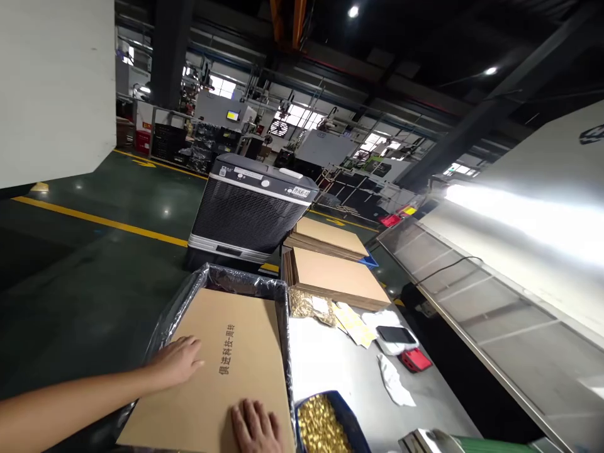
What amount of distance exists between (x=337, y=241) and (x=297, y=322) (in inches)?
33.83

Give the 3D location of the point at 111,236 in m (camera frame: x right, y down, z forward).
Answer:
(-1.706, 0.120, 1.431)

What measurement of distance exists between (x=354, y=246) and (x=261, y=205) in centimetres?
78.1

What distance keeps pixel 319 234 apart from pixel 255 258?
56.2 cm

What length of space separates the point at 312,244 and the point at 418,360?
781mm

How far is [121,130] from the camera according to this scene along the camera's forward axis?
3.63m

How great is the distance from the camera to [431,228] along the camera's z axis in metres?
1.41

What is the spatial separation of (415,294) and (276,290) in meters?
1.02

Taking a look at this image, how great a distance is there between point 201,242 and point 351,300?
1002 mm

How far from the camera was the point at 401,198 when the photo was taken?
557.9 cm

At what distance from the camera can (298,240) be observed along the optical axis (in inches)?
50.11

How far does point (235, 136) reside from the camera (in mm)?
3090

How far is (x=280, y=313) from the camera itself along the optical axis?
2.508ft

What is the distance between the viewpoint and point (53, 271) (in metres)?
1.01

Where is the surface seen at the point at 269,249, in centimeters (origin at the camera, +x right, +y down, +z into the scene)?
(-23.0, 21.5, 131.8)

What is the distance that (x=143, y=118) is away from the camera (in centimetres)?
299.9

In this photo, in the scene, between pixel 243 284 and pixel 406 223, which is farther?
pixel 406 223

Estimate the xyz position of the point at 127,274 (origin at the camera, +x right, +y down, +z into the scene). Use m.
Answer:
(-1.351, 0.507, 1.267)

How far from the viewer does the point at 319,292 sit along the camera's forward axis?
3.204 ft
